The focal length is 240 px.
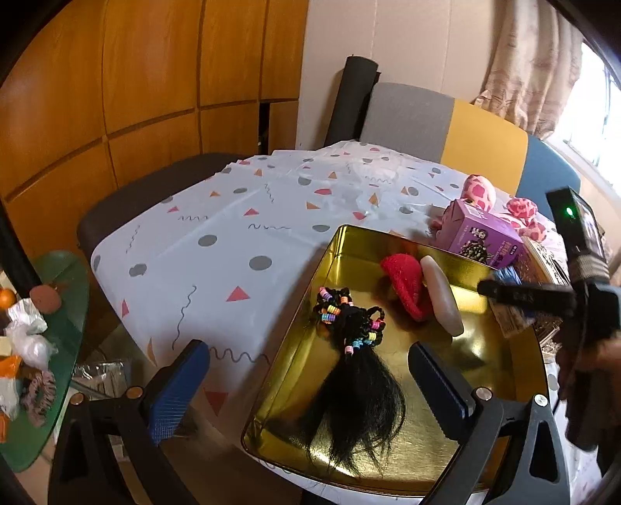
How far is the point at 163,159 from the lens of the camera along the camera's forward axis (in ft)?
2.178

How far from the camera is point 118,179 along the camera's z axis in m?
0.530

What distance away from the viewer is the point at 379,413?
0.512 feet

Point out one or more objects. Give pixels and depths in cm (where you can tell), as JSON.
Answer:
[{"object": "green side table", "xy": [68, 324]}, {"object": "patterned tablecloth", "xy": [241, 241], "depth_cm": 35.1}]

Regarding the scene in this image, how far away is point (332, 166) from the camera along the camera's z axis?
595 mm

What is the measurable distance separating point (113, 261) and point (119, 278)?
0.171 ft

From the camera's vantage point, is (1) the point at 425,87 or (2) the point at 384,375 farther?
(1) the point at 425,87

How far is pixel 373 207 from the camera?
44.4 cm

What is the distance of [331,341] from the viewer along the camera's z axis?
9.23 inches

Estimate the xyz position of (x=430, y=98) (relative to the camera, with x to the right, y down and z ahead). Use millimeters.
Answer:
(535, -755, 735)

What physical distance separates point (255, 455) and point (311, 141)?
5.147ft

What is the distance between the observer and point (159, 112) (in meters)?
0.553

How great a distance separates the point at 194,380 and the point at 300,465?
12.8 cm

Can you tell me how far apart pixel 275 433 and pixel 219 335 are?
0.113 meters

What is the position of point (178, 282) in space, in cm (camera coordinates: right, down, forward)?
(-16.8, 1.4, 27.6)

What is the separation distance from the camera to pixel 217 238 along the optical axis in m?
0.353

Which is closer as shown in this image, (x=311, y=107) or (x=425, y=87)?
(x=425, y=87)
